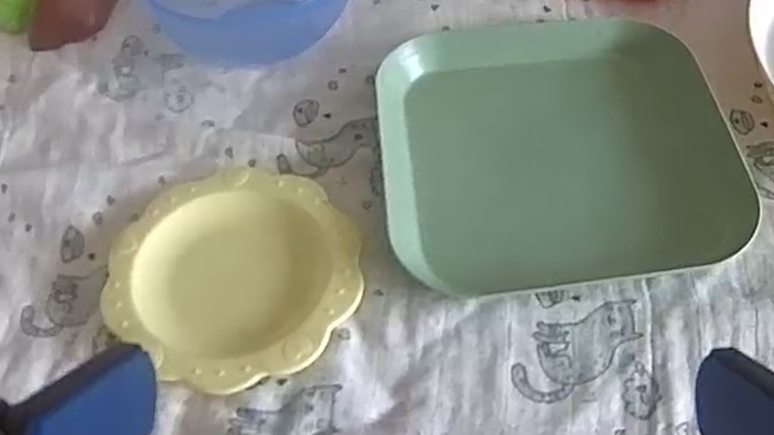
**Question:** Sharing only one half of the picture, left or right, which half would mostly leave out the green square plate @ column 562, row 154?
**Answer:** left

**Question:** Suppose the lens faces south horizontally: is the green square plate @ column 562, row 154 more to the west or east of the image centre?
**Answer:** west

